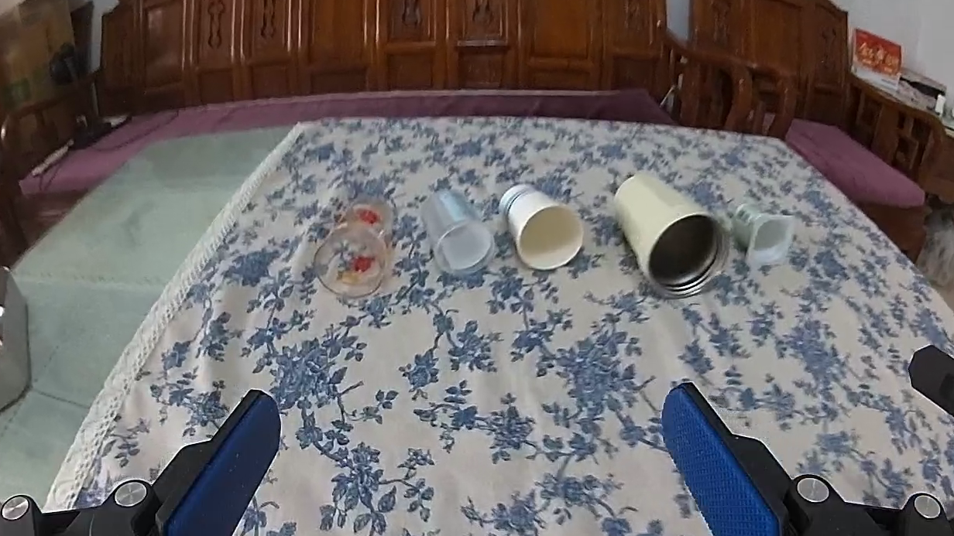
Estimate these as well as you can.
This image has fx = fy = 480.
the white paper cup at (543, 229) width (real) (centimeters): 7
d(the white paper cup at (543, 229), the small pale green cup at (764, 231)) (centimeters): 26
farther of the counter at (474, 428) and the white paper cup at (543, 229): white paper cup
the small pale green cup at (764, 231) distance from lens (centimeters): 47
